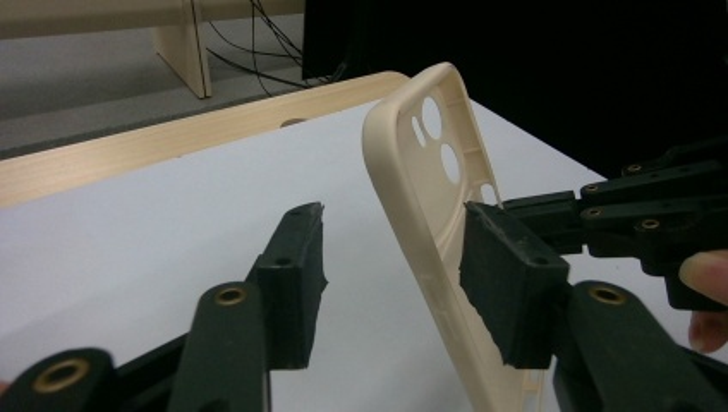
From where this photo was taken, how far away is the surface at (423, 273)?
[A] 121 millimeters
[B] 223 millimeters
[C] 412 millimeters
A
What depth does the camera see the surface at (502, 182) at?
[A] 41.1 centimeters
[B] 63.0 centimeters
A
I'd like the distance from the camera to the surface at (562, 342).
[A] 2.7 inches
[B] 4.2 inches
A
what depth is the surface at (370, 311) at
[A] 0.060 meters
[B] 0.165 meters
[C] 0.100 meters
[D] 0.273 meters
D
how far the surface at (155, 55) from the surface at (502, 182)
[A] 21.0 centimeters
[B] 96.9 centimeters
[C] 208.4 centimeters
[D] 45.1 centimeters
C
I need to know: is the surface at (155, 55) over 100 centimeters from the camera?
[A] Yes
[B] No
A
